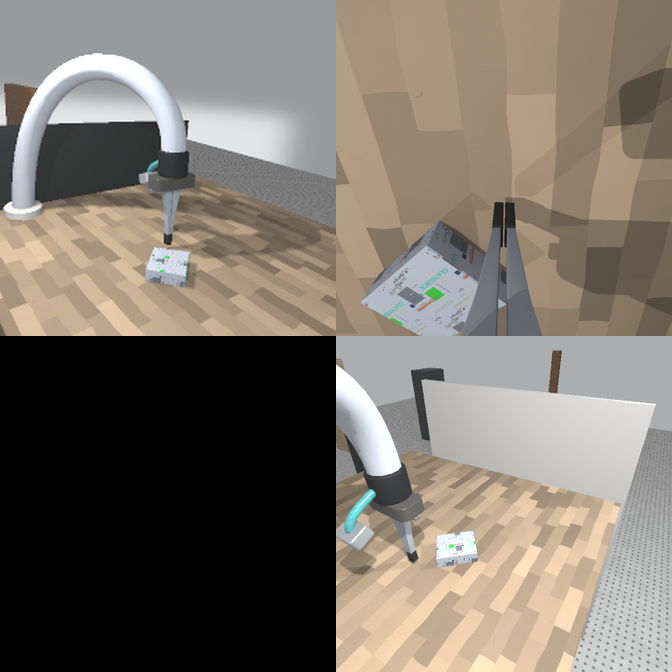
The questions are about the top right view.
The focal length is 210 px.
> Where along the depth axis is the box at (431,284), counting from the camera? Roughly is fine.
0.14 metres
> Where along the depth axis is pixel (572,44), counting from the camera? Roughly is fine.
0.11 metres
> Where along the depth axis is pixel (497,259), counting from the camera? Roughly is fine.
0.09 metres
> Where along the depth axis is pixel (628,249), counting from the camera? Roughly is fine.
0.16 metres
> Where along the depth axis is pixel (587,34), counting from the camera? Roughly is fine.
0.10 metres
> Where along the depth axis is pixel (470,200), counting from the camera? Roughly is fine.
0.15 metres
